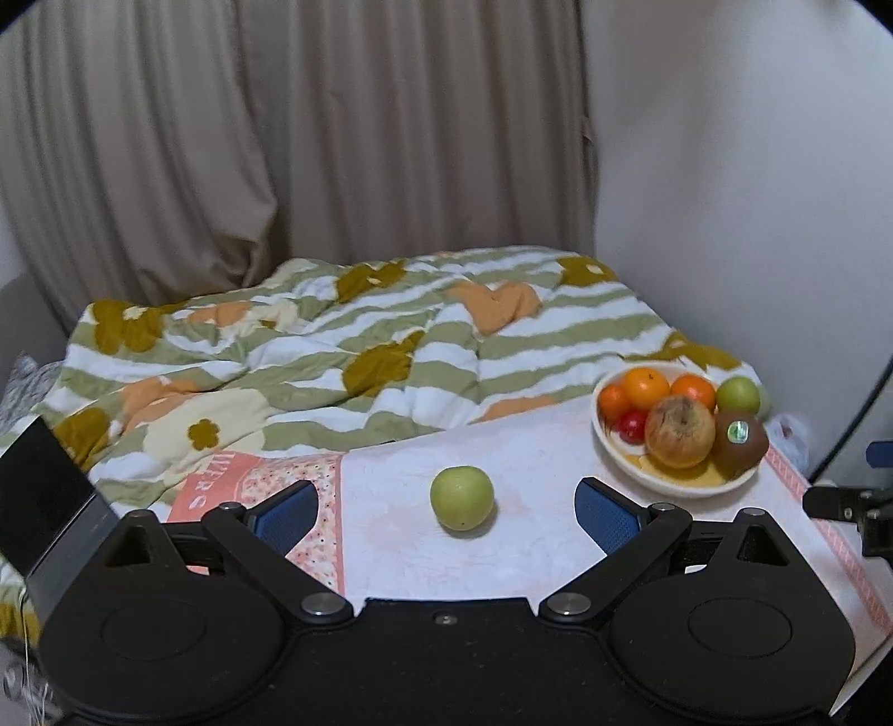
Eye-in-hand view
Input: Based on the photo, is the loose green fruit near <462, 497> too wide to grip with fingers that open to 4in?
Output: Nope.
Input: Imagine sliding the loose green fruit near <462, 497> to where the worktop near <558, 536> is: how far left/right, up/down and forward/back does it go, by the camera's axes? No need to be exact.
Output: 3in to the right, 2in down and 0in forward.
